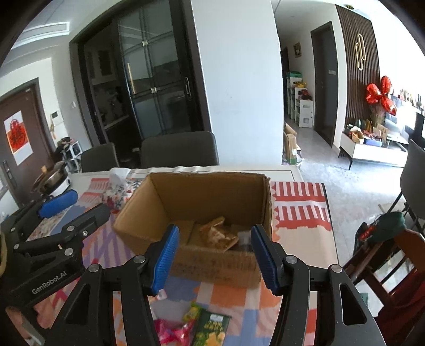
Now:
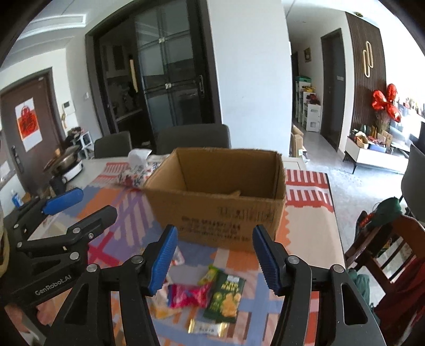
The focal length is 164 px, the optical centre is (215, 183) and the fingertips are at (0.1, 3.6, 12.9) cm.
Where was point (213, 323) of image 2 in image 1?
out of view
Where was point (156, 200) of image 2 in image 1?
[128, 240]
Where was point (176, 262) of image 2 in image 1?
[159, 297]
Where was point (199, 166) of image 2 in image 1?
[176, 191]
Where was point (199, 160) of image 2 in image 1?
[176, 184]
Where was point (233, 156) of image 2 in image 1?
[214, 180]
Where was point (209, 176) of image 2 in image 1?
[189, 201]
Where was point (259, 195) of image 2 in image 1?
[245, 223]
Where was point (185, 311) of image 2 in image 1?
out of view
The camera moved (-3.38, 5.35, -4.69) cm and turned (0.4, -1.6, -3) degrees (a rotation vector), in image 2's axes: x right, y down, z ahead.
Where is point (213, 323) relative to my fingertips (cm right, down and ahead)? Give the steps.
In image 1: out of view, so can't triangulate
Estimated depth ≈ 18.8 cm
Right of the camera ≈ -0.3 cm
Down from the camera ≈ 22.1 cm
Offset = (right, down, depth) − fingertips = (-0.3, 22.1, 18.8) − (0.1, 3.6, 12.9) = (-0.4, 18.5, 5.9) cm
Is that point where the fingertips would close? no
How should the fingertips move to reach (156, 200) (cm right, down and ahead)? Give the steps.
In image 1: (128, 240)
Lens distortion: too large to triangulate
Estimated depth ≈ 26.7 cm
Right of the camera ≈ -10.1 cm
Down from the camera ≈ 3.0 cm
Offset = (right, down, depth) − fingertips = (-10.1, 3.0, 26.7) − (0.1, 3.6, 12.9) = (-10.2, -0.6, 13.8) cm
Is that point where the fingertips would close? no
